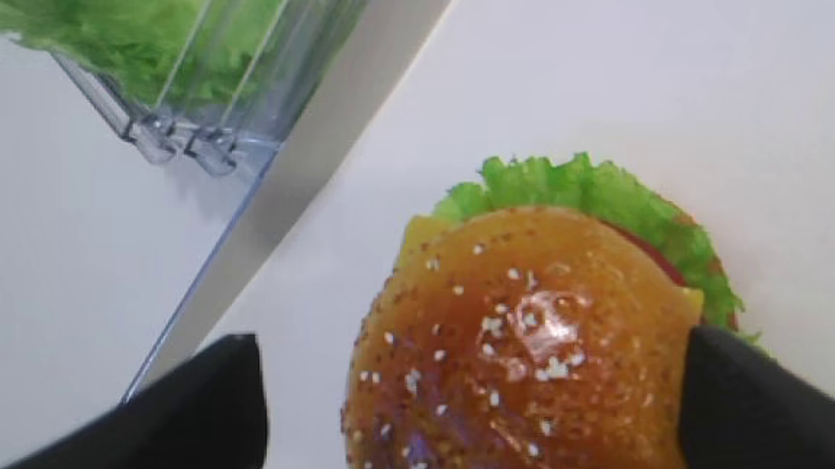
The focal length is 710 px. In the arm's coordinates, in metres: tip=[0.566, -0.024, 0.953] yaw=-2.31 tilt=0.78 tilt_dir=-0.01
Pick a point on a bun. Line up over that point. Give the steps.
Bun: at (528, 423)
Where the gripper would land: (507, 405)
Error right in the image ≈ 0.003 m
Error up in the image ≈ -0.002 m
Image right, in the arm's axes = (cos(yaw), sin(yaw)) = (cos(-2.31), sin(-2.31)) = (-0.674, -0.739)
Image up, in the arm's axes = (-sin(yaw), cos(yaw)) = (0.739, -0.674)
Move = error right × image right + error up × image up = 0.003 × (-0.674, -0.739) + (-0.002) × (0.739, -0.674) = (-0.004, -0.001) m
New position = tip + move = (0.566, -0.024) + (-0.004, -0.001) = (0.562, -0.025) m
Length of the move = √((-0.004)² + (-0.001)²) = 0.004 m
Lined up to begin with (within 0.02 m)? 0.004 < 0.02, so yes
